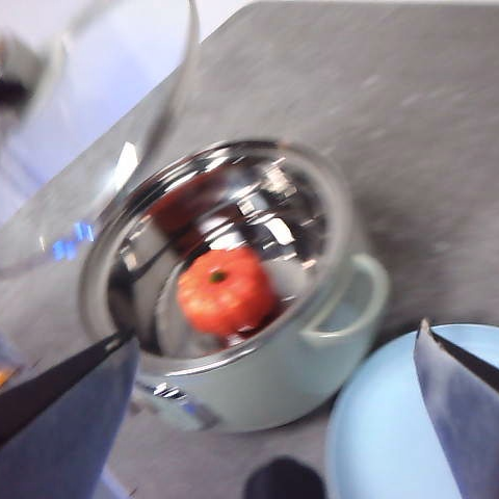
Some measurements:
Lining my fingers up with the pumpkin at (226, 291) takes a sideways move of 41 millimeters to the left.
To land the fingertips on the open steamer at (281, 384), translate the gripper 3 millimeters to the right, 138 millimeters down and 159 millimeters forward.
The remaining forward travel before the fingers are even with the pumpkin at (226, 291) is 221 millimeters.
